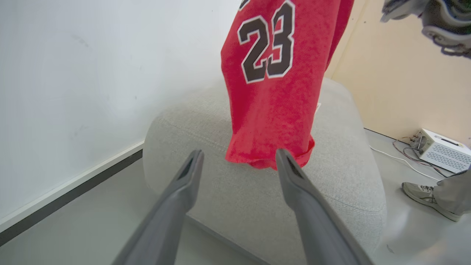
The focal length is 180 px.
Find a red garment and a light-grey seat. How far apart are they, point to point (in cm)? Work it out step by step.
Red garment: at (275, 64), depth: about 21.7 cm
Light-grey seat: at (241, 210), depth: about 35.8 cm
Offset across the image: about 23.5 cm
Depth offset = 35.8 - 21.7 = 14.1 cm
Distance = sqrt(offset across the image^2 + depth offset^2) = sqrt(23.5^2 + 14.1^2) = 27.4 cm
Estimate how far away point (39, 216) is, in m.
0.439
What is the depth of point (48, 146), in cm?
41.1
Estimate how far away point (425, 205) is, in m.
0.813
